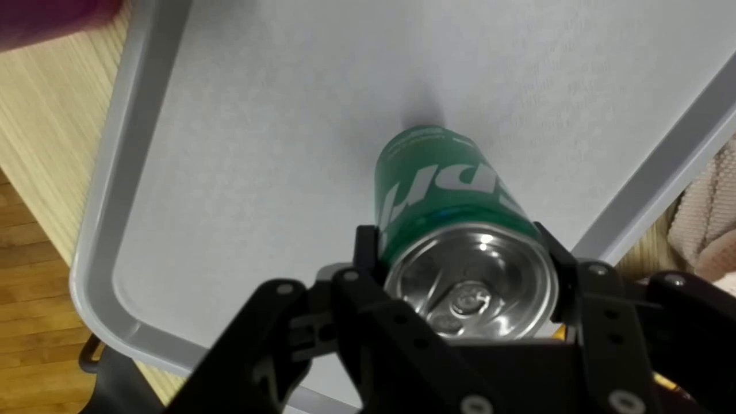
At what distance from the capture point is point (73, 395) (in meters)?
1.402

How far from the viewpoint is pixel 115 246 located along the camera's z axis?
28.4 cm

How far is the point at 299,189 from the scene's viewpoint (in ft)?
0.861

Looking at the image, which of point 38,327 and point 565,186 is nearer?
point 565,186

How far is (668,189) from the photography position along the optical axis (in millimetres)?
236

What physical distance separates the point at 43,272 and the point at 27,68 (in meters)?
1.244

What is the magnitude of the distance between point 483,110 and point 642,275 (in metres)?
0.161

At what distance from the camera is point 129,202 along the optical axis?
0.270 meters

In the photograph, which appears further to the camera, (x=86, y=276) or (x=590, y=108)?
(x=86, y=276)

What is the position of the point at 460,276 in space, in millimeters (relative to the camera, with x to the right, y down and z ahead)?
(29, 24, 135)

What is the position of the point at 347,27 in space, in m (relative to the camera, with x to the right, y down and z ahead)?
(-0.013, -0.092, 0.222)

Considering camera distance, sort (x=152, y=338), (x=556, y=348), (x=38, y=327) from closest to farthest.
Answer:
(x=556, y=348) → (x=152, y=338) → (x=38, y=327)

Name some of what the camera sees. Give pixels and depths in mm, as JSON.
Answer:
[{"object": "green Sprite can", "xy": [442, 190], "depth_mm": 146}]

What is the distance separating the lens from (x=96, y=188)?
0.822 feet

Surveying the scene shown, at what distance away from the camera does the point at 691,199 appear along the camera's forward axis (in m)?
0.249

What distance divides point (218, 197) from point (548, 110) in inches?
8.10

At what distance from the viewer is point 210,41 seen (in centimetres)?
22.8

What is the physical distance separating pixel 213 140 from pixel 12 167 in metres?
0.136
